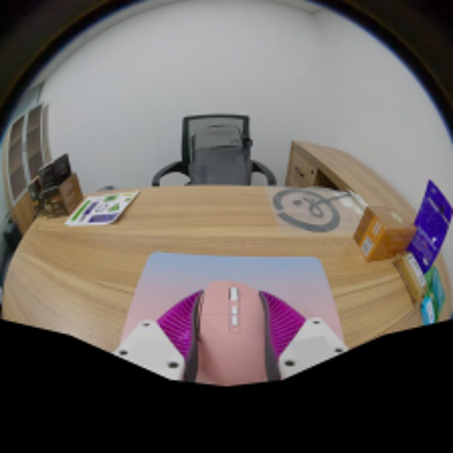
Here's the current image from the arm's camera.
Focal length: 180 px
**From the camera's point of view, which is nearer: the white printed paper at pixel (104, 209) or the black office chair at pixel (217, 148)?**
The white printed paper.

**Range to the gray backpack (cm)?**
89.9 cm.

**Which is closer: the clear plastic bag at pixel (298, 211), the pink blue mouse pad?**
The pink blue mouse pad.

